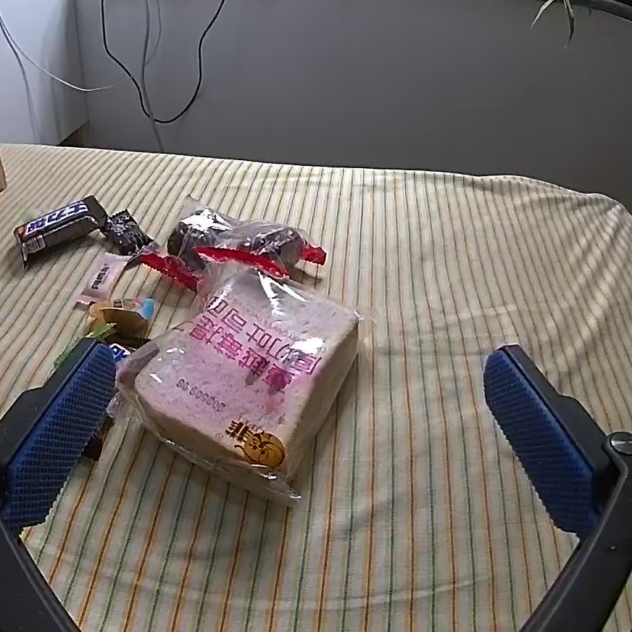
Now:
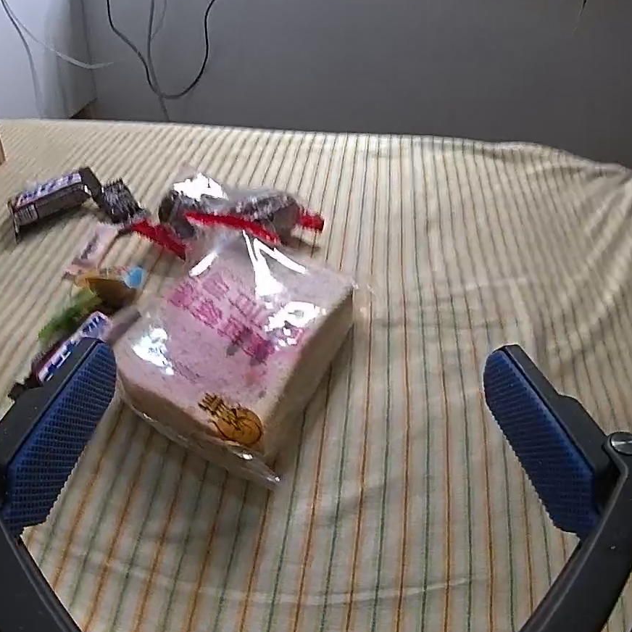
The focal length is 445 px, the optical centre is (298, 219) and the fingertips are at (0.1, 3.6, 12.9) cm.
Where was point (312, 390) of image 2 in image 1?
[323, 416]
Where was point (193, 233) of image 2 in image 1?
[203, 266]
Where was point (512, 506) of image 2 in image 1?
[509, 514]
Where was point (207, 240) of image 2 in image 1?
[220, 275]
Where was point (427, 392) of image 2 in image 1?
[427, 414]
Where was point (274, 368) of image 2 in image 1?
[291, 396]
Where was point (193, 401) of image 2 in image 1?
[219, 428]
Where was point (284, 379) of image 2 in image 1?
[301, 406]
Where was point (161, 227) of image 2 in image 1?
[170, 260]
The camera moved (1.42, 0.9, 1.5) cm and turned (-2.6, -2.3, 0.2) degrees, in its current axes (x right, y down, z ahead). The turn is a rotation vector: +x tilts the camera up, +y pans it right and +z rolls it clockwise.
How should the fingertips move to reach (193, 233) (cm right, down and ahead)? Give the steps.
In image 1: (203, 266)
Lens distortion: small
With the camera's turn undone = (203, 266) rotated by (2.6, 2.3, -0.2) degrees = (222, 246)
Shift in x = 222 - 193 = 29 px
Pixels from centre = 222 - 298 = -76 px
Depth = (focal length * move right - pixels from centre * move ahead) / shift = (445 * 1.42 - (-76) * 1.5) / 29 = (631.9 - (-114)) / 29 = 745.9 / 29 = 25.7 cm
Right of the camera = (x - centre x) * depth / focal length = (193 - 298) * 25.7 / 445 = -6.1 cm
Down from the camera = (y - centre y) * depth / focal length = (233 - 219) * 25.7 / 445 = 0.8 cm
Offset = (right, down, depth) - fingertips = (-6.1, 0.8, 25.7) - (0.1, 3.6, 12.9) = (-6.2, -2.8, 12.8) cm
Between the fingers? no
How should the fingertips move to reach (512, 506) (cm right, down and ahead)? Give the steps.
In image 1: (509, 514)
Lens distortion: too large to triangulate
Depth ≈ 14.0 cm
Right of the camera ≈ 8.9 cm
Down from the camera ≈ 12.0 cm
Offset = (right, down, depth) - fingertips = (8.9, 12.0, 14.0) - (0.1, 3.6, 12.9) = (8.8, 8.4, 1.1) cm
Between the fingers? no
